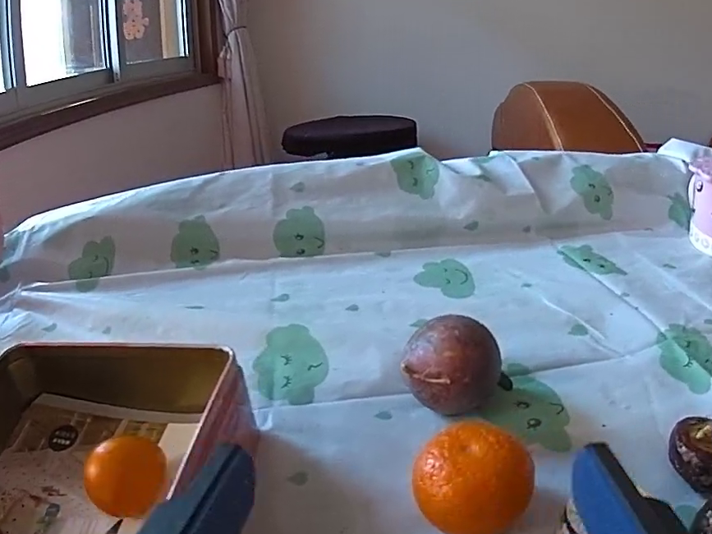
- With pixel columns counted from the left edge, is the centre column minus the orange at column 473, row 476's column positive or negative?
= negative
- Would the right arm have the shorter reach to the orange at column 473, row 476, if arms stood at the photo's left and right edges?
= yes
